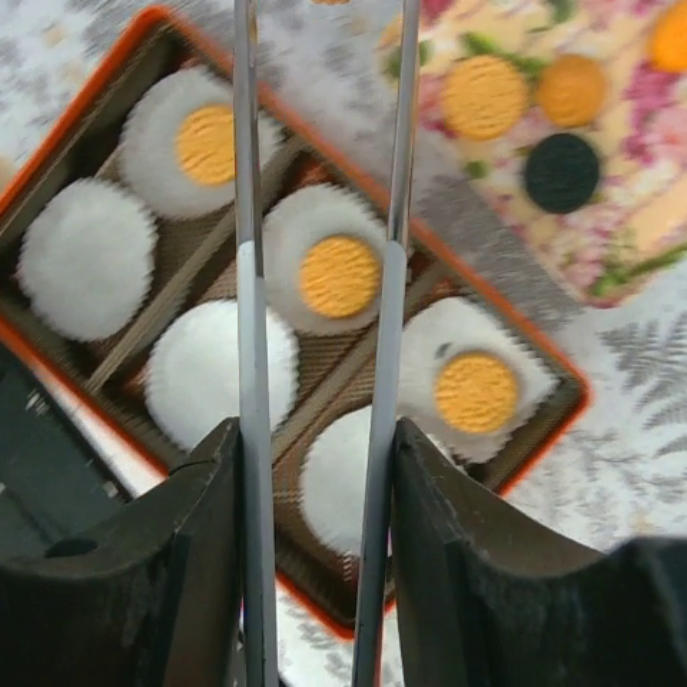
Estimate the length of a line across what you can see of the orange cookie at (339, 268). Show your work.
Physical size ≈ 4.9 cm
Endpoints: (339, 236), (339, 318)
Size in pixels = 318 - 236 = 82 px
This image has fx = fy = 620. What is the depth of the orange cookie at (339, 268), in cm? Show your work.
Depth = focal length × physical size / size in pixels = 620 × 4.9 / 82 = 37.0 cm
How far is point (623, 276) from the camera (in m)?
0.365
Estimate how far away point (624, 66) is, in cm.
35.5
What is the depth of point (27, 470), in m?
0.417
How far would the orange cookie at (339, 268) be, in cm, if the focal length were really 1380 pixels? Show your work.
Depth = focal length × physical size / size in pixels = 1380 × 4.9 / 82 = 82.5 cm
